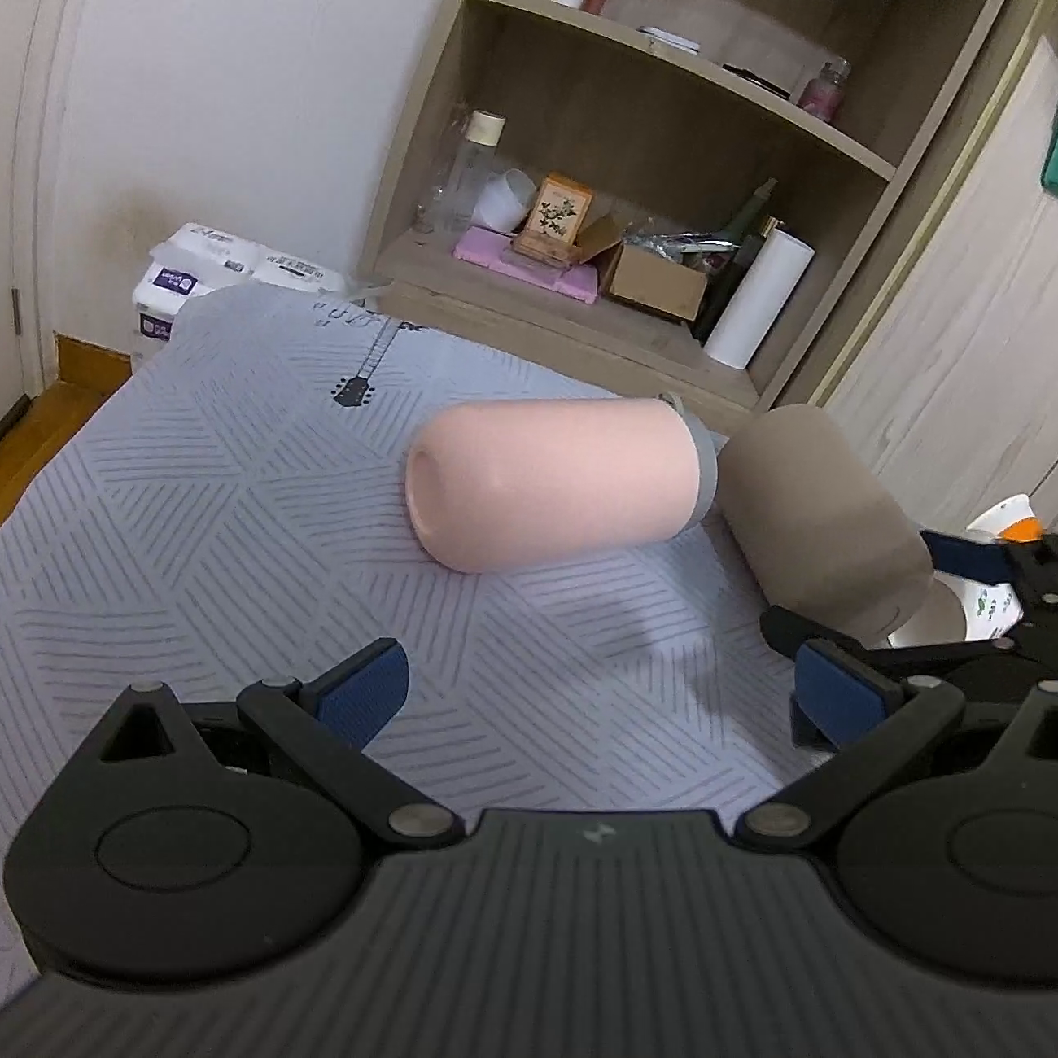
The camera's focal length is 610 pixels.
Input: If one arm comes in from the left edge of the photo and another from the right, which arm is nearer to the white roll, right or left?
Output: right
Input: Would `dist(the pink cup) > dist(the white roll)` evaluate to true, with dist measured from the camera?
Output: no
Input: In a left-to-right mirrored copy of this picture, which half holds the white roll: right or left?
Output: left
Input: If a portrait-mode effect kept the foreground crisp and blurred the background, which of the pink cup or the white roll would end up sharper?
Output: the pink cup
